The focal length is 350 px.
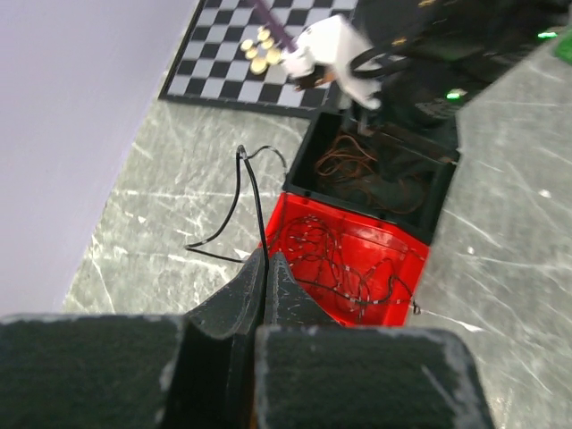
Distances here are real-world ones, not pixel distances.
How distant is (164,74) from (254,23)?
0.194m

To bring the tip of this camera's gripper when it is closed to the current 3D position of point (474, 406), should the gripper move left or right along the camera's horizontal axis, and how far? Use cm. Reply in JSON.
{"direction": "right", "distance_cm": 2.2}

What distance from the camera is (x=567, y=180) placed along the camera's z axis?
399mm

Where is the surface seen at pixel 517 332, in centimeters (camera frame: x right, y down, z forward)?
(25.3, 12.5, 37.5)

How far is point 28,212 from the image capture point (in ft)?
1.658

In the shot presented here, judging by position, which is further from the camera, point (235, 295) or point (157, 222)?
point (157, 222)

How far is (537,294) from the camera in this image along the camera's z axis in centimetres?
37.9

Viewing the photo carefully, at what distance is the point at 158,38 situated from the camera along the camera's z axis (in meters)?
0.633

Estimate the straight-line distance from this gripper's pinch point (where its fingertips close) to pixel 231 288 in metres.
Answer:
0.050

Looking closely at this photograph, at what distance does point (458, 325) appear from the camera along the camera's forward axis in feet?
1.292

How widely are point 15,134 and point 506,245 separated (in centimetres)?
64.1

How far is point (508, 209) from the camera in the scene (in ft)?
1.346

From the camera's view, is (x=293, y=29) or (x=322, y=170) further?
(x=293, y=29)

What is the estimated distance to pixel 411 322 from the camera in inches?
16.14

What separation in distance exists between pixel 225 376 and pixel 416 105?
25.7 cm

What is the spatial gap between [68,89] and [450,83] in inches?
20.66

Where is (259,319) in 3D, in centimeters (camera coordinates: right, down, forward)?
(-0.6, 2.4, 8.0)

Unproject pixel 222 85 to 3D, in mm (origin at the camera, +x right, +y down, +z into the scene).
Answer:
(-103, -216, 574)

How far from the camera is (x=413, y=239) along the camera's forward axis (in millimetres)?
383

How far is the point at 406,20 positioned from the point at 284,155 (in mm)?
351

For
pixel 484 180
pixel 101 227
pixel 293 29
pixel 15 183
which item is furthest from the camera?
pixel 101 227

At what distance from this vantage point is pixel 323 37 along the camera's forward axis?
246 mm

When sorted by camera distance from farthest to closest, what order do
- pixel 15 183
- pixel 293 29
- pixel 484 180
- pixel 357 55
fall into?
1. pixel 293 29
2. pixel 15 183
3. pixel 484 180
4. pixel 357 55

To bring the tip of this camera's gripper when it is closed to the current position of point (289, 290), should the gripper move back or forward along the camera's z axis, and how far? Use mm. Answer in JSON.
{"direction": "back", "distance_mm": 52}

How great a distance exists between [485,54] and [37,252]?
61.5cm

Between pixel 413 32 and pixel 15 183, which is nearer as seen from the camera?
pixel 413 32

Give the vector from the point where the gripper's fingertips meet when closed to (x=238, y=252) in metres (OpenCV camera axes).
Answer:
(-0.061, 0.034, 0.355)
